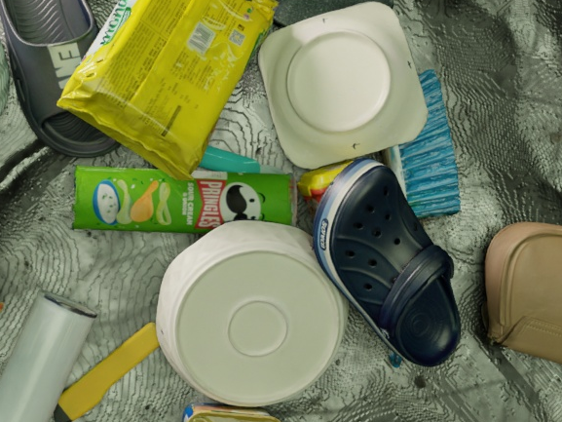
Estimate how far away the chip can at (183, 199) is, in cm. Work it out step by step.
Edge pixels: (74, 198), (296, 205)
Real size across the view ≈ 23.6 cm
Size in pixels = √((296 − 74)² + (205 − 198)²) = 222 px
Focal length ≈ 890 px
Depth = focal length × real size ÷ size in pixels = 890 × 23.6 ÷ 222 = 94.6 cm
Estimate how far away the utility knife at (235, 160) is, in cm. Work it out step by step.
Edge pixels: (204, 154), (284, 173)
Real size across the view ≈ 9.0 cm
Size in pixels = √((284 − 204)² + (173 − 154)²) = 82 px
Depth = focal length × real size ÷ size in pixels = 890 × 9.0 ÷ 82 = 97.7 cm
